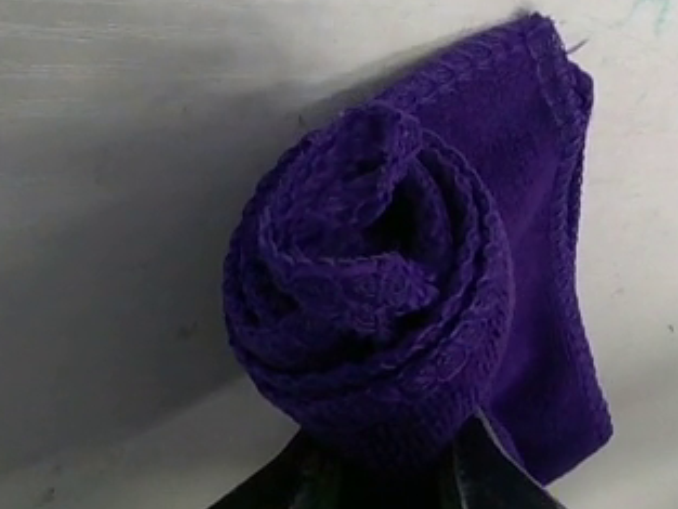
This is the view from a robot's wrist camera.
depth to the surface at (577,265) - 20.9 centimetres
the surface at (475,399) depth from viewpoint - 11.8 centimetres
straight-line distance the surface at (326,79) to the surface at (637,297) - 14.1 centimetres
